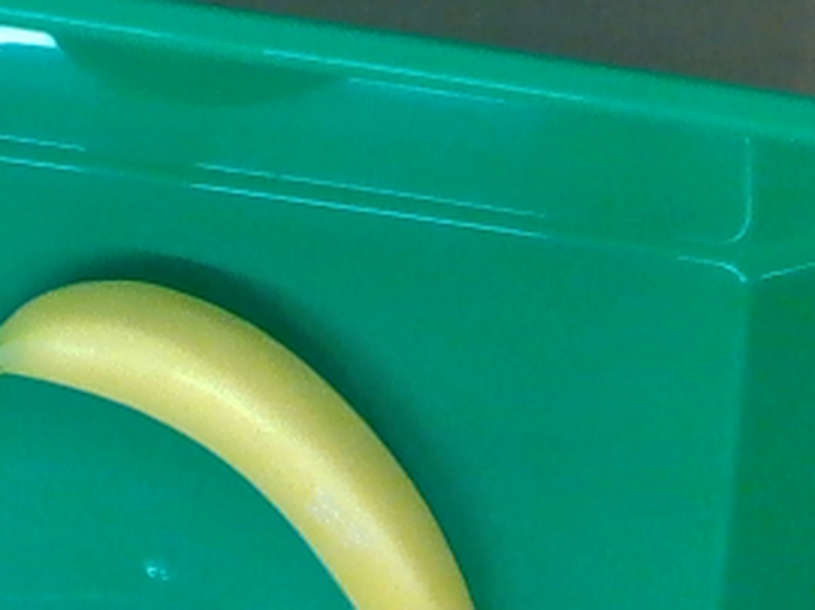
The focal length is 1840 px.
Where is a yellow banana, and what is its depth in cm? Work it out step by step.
Position in the image: (158, 351)
Opposite edges: (23, 307), (470, 600)
Apparent span = sqrt((470 - 23)^2 + (600 - 307)^2) = 534 px
True span: about 15.3 cm
Distance from the camera = focal length * true span / apparent span = 1840 * 15.3 / 534 = 52.7 cm
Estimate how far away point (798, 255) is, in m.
0.537
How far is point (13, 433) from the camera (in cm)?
54.8
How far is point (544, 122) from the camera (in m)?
0.457
